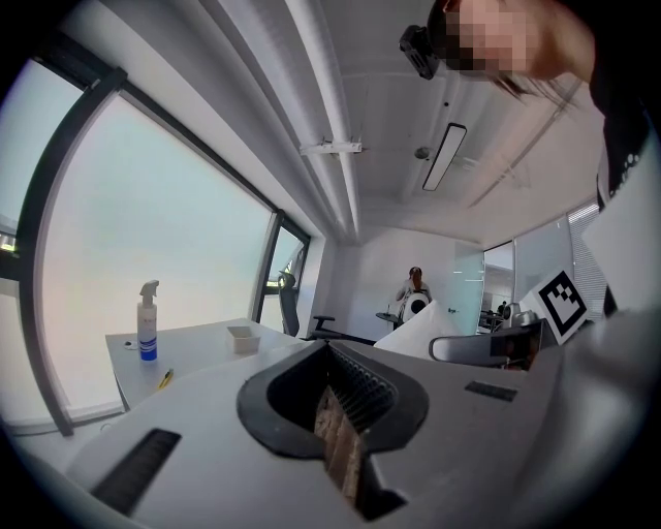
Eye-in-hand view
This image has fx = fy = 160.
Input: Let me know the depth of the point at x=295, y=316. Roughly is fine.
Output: That's 152 cm.
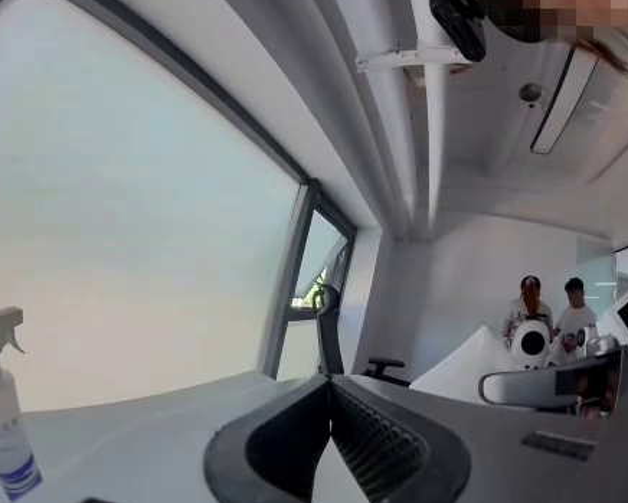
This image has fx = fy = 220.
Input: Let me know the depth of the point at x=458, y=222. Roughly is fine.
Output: That's 237 cm.
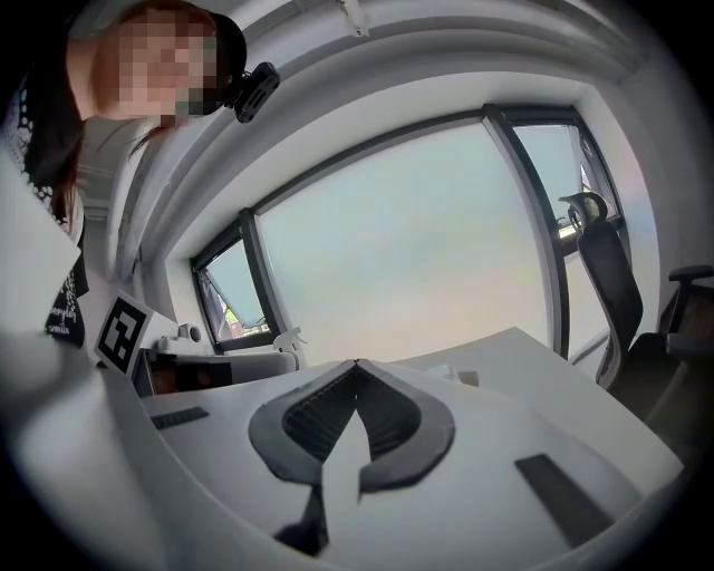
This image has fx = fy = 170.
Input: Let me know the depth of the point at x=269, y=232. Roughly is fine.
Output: That's 104 cm.
